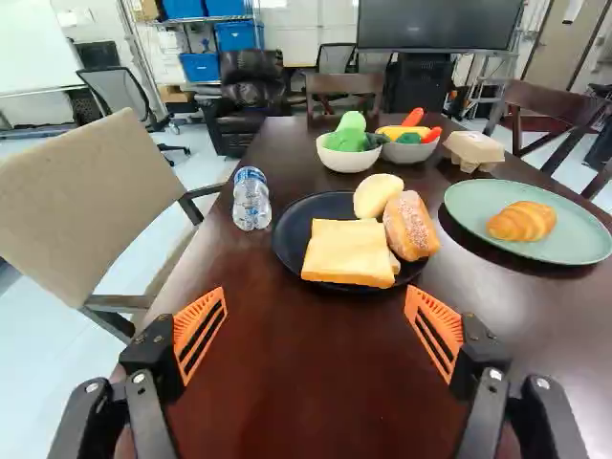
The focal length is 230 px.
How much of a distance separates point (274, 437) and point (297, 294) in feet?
0.469

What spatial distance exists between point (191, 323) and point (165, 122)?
2957mm

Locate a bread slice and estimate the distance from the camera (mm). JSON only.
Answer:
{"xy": [349, 251], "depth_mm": 301}

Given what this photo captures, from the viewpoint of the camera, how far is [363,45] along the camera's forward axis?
278.5 centimetres

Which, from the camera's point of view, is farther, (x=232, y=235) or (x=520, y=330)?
(x=232, y=235)

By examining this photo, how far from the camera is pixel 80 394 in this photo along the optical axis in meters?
0.093

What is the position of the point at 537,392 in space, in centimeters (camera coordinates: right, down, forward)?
(9.6, 6.6, 9.3)

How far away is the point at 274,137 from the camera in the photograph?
2.611ft

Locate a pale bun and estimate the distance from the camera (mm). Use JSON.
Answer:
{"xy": [377, 194], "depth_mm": 386}

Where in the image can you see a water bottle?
(252,200)

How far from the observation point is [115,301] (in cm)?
45.8

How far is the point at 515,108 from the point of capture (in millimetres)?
897

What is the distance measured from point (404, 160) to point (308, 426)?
58.7 cm

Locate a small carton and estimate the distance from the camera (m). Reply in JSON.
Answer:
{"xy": [473, 149], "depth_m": 0.537}

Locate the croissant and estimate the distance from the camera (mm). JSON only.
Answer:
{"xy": [522, 220], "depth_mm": 352}

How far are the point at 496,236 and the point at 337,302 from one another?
11.42 inches

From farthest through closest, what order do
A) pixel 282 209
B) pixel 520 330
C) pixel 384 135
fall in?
pixel 384 135, pixel 282 209, pixel 520 330

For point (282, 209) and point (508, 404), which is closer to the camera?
point (508, 404)

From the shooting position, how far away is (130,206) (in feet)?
1.961

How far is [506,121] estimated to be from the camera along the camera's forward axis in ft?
12.117

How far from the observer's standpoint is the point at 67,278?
44.6 cm

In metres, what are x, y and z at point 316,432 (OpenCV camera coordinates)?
(0.002, 0.163, 0.188)

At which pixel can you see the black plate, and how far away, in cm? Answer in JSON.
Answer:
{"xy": [291, 251], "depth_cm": 34.5}
